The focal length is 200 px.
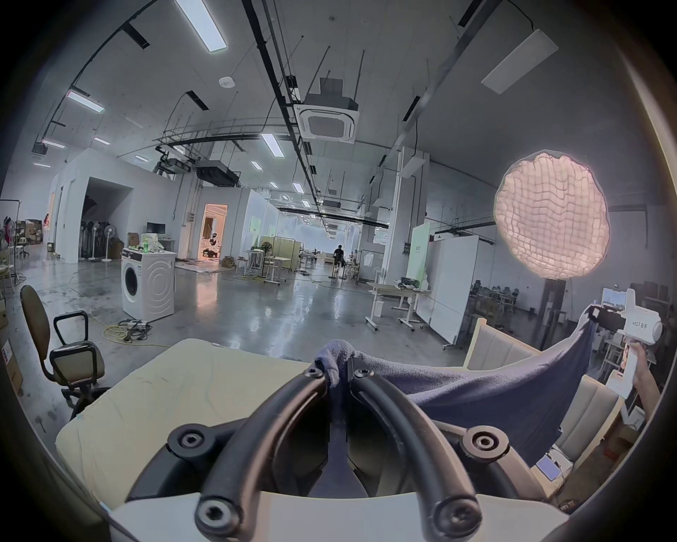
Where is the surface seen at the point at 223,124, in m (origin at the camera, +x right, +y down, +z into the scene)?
(-3.632, -4.637, 4.498)

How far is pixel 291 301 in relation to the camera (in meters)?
4.251

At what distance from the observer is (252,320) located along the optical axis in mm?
2800

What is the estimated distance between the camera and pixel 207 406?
1.885 ft

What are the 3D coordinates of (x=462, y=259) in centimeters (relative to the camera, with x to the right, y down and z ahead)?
(199.9, -19.6, 287.6)

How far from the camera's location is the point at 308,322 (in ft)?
10.492

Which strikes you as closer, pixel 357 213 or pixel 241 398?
pixel 241 398

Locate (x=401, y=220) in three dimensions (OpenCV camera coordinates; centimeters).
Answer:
(197.5, -163.2, 607.8)

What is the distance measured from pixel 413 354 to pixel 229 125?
24.761 ft

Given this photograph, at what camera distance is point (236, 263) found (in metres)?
6.215

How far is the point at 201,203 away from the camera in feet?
20.021

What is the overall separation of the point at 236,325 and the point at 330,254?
4.976 meters

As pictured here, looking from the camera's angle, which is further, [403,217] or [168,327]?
[403,217]

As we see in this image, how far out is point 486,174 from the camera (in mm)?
5406

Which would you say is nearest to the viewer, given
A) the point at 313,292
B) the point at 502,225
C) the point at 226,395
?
the point at 226,395

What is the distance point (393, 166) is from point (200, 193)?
285.16 inches

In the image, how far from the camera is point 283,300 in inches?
163.25

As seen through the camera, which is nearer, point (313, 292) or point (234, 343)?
point (234, 343)

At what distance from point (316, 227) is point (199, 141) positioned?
4904mm

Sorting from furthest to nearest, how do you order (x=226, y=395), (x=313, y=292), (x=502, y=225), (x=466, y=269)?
(x=313, y=292) → (x=466, y=269) → (x=502, y=225) → (x=226, y=395)

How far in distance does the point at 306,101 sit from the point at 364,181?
549.0cm

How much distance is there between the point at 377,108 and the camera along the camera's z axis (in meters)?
4.059

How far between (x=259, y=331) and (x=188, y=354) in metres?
1.701
